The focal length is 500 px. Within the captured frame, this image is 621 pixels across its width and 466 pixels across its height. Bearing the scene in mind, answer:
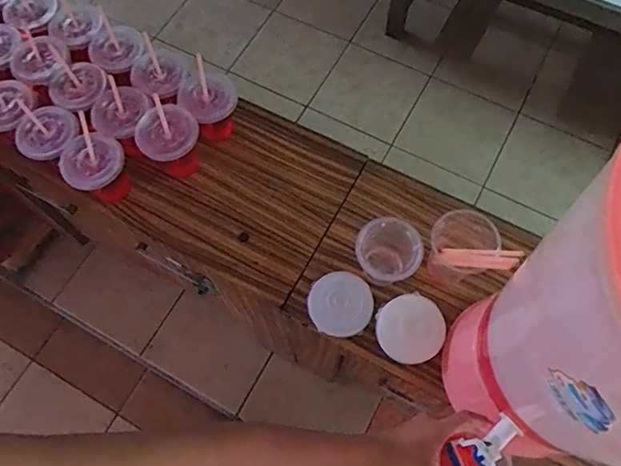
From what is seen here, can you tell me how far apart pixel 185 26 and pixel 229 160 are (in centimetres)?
95.7

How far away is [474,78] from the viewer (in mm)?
1766

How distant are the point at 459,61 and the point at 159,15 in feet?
3.30

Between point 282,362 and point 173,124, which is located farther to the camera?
point 282,362

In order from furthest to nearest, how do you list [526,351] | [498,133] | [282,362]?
[498,133] > [282,362] > [526,351]

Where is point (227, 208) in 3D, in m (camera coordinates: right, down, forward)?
(-0.133, -0.039, 0.806)

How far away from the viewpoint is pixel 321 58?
5.272ft

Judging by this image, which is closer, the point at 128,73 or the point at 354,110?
the point at 128,73

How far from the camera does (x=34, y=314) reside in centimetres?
141.7

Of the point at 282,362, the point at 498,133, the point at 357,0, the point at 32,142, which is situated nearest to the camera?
the point at 32,142

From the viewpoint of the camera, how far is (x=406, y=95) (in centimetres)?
156.3

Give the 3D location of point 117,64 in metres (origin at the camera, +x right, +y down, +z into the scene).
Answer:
(-0.309, -0.269, 0.802)

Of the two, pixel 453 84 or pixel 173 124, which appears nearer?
pixel 173 124

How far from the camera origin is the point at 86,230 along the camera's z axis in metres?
1.30

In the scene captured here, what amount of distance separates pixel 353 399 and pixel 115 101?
88.2 cm

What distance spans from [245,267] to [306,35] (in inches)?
43.83

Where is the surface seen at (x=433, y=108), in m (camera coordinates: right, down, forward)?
(0.380, -0.385, 1.553)

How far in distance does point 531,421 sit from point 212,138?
616 mm

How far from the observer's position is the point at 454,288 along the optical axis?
740 mm

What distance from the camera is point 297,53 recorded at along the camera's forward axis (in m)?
1.61

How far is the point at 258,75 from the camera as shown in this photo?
1.57 metres

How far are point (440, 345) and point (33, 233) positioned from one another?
1.06 meters

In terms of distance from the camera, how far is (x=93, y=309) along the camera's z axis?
1.32m
